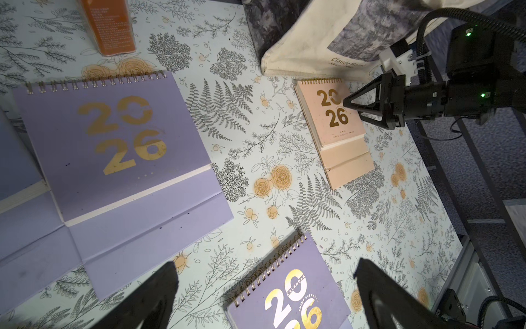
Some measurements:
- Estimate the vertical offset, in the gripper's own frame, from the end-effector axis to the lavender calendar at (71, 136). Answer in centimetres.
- Up 2.4 centimetres
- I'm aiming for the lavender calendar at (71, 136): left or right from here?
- Left
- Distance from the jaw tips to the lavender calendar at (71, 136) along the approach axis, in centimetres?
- 12.2 centimetres
